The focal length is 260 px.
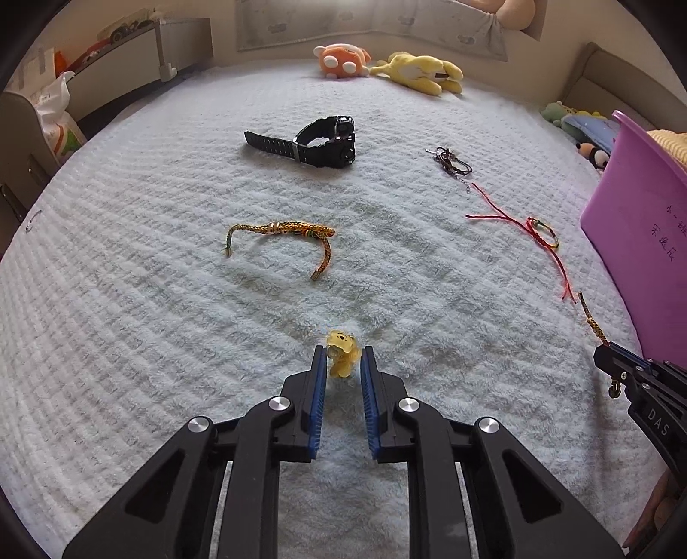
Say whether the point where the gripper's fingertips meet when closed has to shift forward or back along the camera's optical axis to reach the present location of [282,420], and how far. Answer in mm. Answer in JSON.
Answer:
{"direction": "back", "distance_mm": 62}

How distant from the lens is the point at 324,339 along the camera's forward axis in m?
0.14

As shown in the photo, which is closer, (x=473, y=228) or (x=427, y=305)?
(x=427, y=305)

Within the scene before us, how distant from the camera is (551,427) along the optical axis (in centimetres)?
11.4

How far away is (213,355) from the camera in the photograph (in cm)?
13.3

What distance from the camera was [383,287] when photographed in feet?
0.54

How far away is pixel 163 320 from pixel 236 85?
63.1cm

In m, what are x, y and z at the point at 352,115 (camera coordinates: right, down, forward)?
(0.013, -0.261, 0.338)

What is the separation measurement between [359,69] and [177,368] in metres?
0.73

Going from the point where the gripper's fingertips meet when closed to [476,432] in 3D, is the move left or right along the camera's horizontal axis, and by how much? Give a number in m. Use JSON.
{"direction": "right", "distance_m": 0.038}

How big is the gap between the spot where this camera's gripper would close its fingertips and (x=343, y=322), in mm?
25

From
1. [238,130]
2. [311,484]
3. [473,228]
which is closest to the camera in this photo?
[311,484]

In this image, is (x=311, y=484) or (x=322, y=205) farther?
(x=322, y=205)

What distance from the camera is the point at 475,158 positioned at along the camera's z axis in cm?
29.8

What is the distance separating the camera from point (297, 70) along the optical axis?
0.56 metres

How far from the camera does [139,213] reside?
19.8cm

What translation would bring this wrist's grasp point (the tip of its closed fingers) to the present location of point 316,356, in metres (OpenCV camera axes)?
(-0.012, -0.005, -0.018)

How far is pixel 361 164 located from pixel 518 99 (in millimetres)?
1196

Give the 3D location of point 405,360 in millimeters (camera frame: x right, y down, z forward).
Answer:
(34, 40, 139)

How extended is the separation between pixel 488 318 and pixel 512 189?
21.4cm

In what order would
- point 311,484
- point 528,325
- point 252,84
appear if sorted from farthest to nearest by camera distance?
point 252,84, point 528,325, point 311,484

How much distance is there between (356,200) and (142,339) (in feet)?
0.63

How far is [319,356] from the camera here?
4.44 inches

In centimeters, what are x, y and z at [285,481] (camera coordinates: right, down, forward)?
(-2.8, 9.3, 9.9)

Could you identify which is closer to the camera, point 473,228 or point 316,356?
point 316,356

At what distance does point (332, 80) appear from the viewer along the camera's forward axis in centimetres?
47.9

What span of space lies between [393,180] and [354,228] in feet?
0.28
